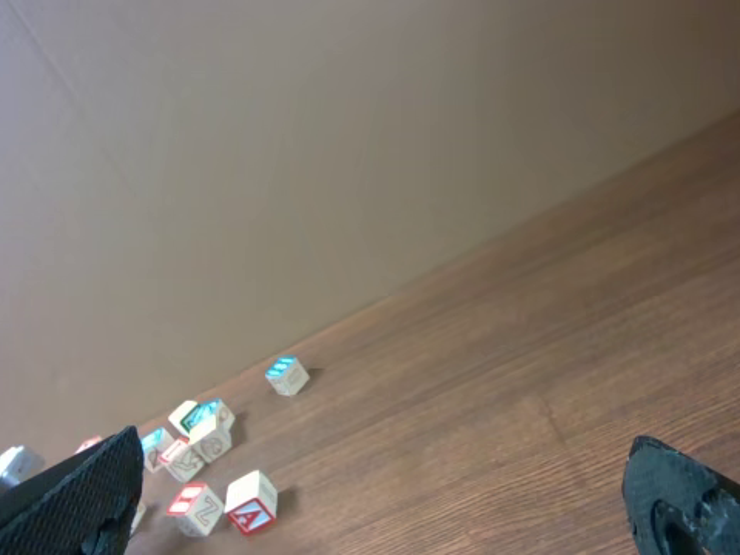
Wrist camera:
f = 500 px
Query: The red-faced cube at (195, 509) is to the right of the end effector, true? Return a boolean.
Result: False
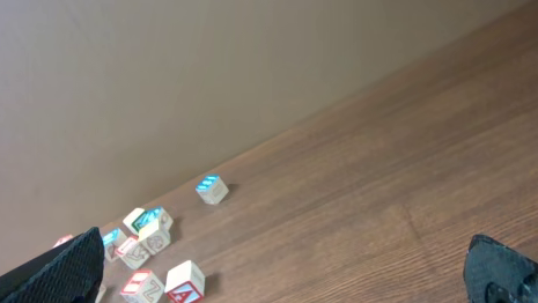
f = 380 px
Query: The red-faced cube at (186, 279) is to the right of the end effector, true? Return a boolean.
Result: False
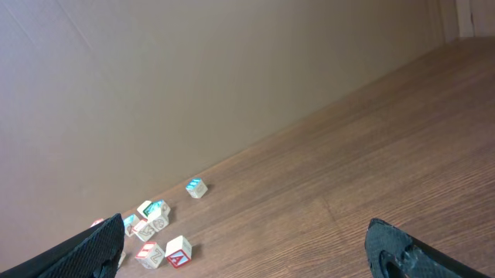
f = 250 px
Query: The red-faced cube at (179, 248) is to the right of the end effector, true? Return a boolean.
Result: False
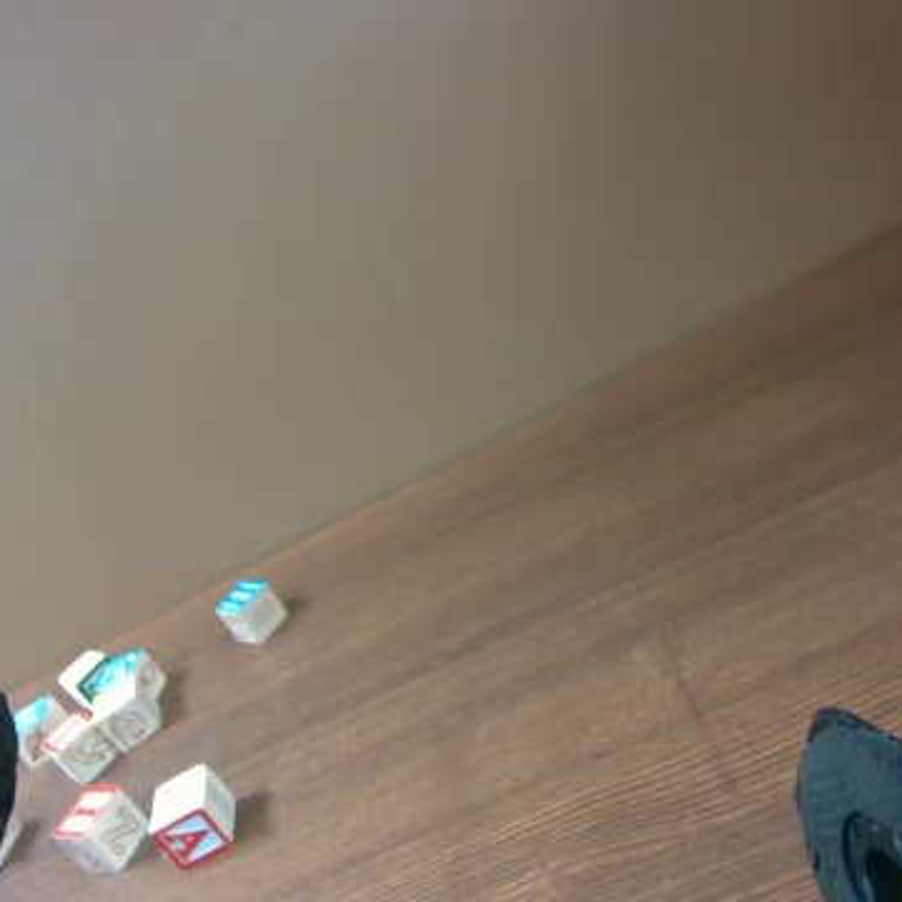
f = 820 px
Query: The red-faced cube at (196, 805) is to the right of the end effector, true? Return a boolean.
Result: False
